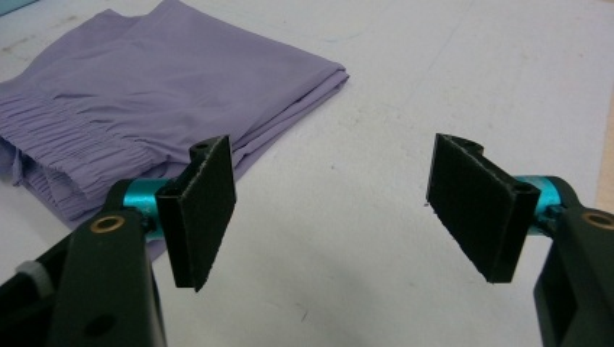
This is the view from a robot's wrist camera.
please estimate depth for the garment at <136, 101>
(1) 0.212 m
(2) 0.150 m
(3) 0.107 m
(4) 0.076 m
(1) 0.212 m
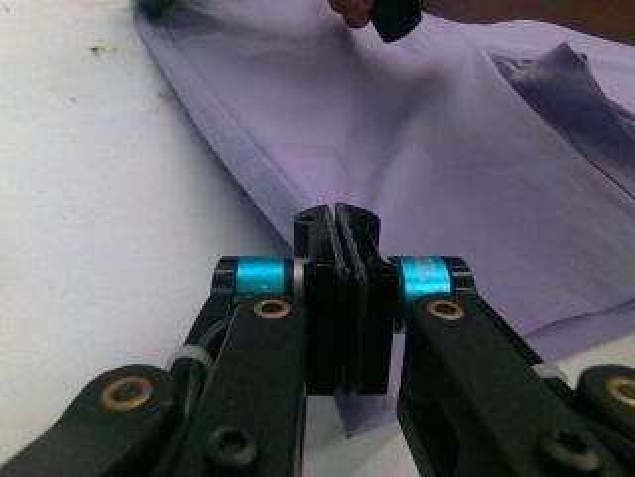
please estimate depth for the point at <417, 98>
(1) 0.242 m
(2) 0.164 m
(1) 0.242 m
